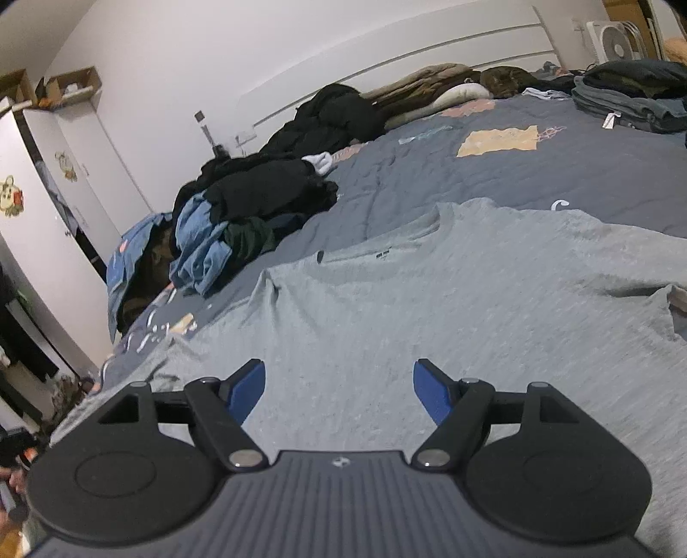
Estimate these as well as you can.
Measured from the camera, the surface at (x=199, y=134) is 167.9 centimetres away.
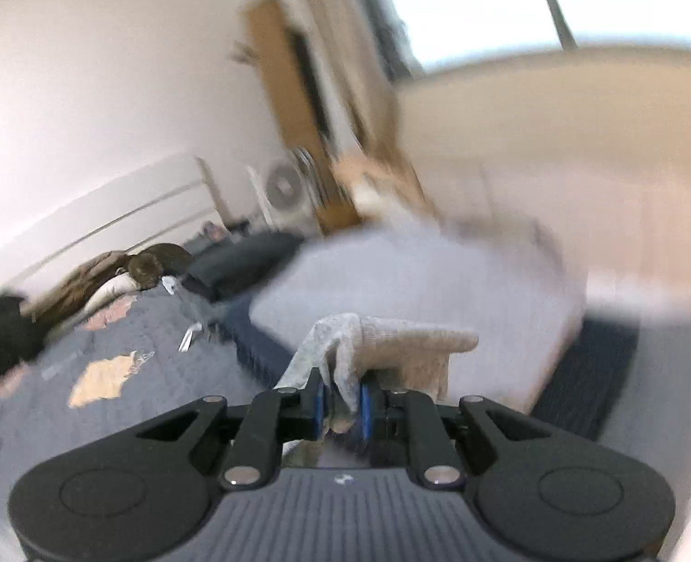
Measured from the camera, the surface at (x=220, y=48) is 146.7 centimetres away.
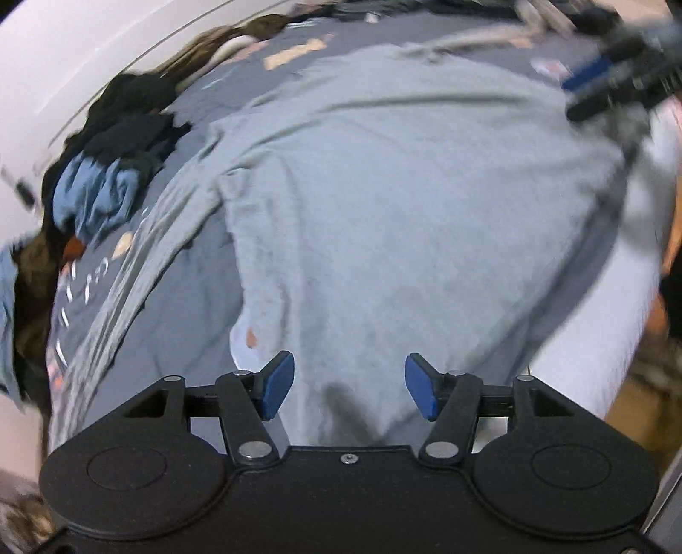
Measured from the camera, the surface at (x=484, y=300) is 18.5 centimetres away.
